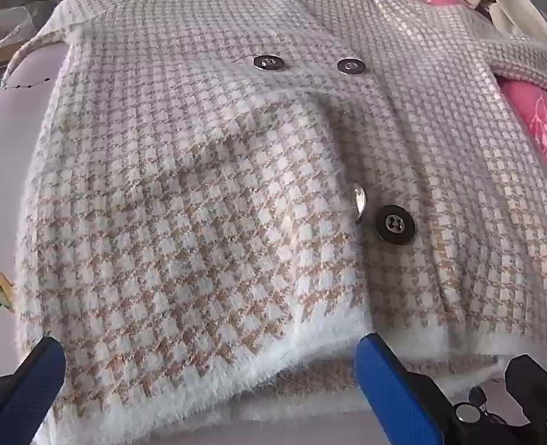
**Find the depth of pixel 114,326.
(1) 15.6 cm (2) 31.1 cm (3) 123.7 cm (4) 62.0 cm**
1

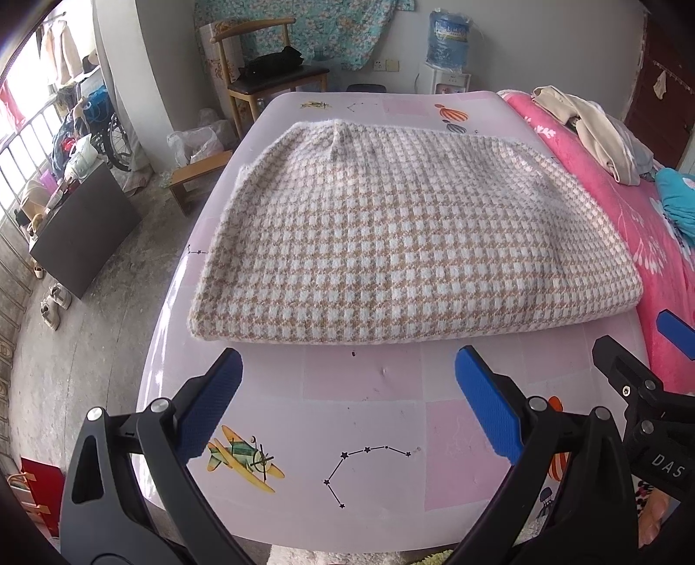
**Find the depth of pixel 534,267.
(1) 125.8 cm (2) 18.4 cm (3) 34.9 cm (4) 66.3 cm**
2

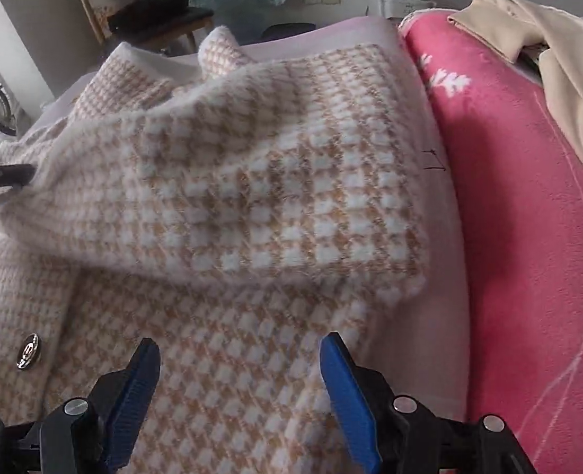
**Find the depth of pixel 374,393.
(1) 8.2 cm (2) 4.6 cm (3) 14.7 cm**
1

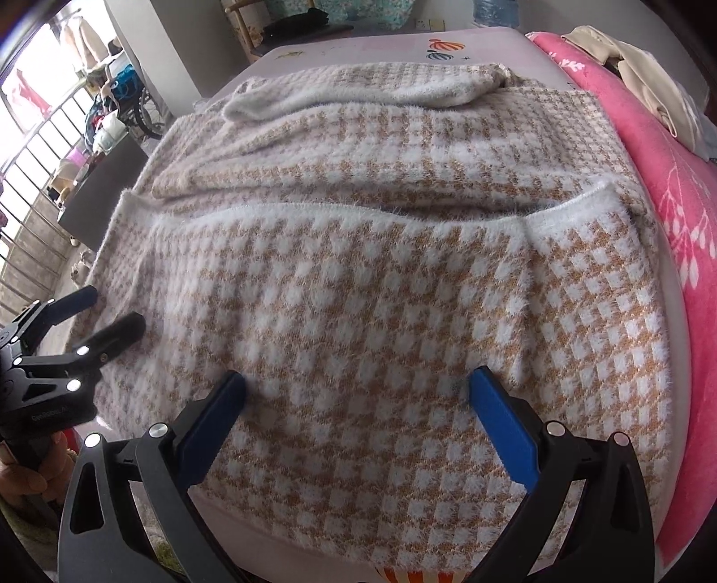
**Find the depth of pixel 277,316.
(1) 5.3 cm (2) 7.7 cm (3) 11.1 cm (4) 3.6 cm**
3

